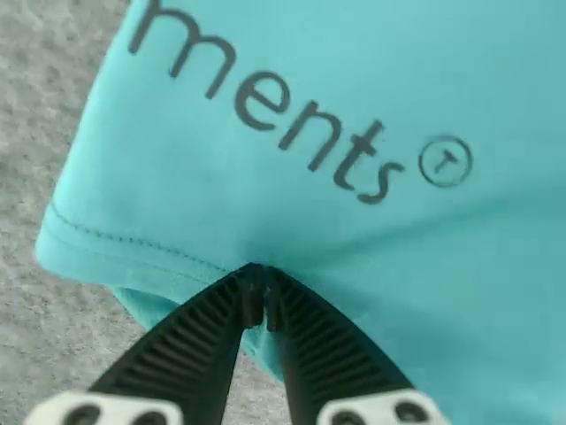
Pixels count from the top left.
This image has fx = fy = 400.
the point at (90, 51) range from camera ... 0.118 m
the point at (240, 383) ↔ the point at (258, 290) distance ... 0.091 m
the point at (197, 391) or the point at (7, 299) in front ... The point at (197, 391)
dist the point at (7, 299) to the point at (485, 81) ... 0.199 m
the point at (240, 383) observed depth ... 0.185 m
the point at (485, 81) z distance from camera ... 0.098 m
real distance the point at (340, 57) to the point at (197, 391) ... 0.081 m
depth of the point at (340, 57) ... 0.095 m
